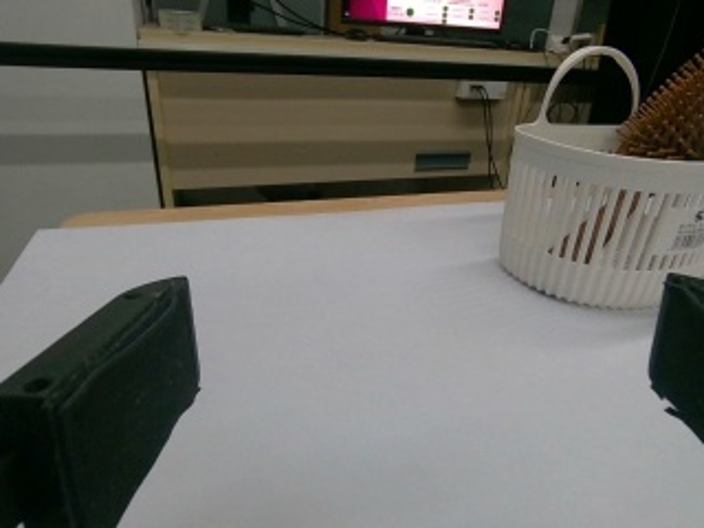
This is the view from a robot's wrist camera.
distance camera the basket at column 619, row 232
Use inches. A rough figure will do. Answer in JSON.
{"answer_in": 11}

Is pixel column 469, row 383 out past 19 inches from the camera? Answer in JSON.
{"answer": false}

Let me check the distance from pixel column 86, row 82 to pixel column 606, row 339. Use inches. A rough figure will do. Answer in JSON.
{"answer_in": 52}

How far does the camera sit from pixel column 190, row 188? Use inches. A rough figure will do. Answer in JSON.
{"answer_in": 56}

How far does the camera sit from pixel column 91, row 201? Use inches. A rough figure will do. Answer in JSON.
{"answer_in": 52}

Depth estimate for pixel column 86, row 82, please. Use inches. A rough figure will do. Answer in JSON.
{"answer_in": 47}

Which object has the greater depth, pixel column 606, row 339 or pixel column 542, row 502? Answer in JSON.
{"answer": "pixel column 606, row 339"}

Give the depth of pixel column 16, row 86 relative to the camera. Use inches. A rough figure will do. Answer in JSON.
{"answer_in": 45}

